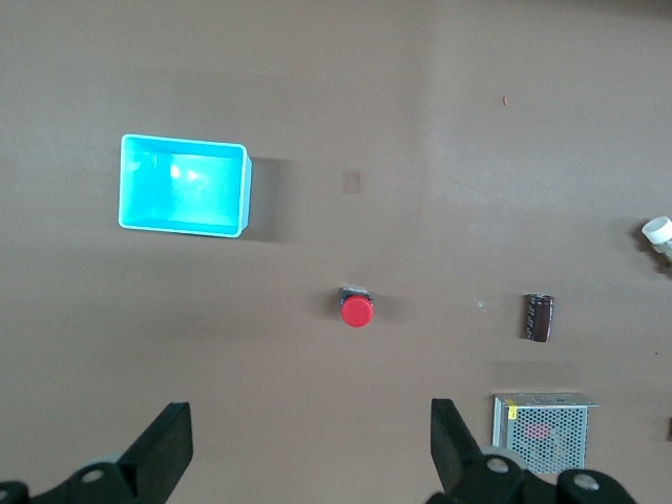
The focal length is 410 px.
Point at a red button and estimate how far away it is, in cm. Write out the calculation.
Pixel: (358, 309)
Endpoints: (341, 311), (373, 311)
Apparent size = 373 - 341 = 32 px
Real size: about 3.8 cm
Distance from the camera = focal length * real size / apparent size = 410 * 3.8 / 32 = 48.7 cm
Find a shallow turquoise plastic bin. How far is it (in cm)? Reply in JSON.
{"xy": [183, 186], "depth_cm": 54.1}
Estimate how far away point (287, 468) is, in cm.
58.7
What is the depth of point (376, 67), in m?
0.530
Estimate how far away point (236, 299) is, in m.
0.559
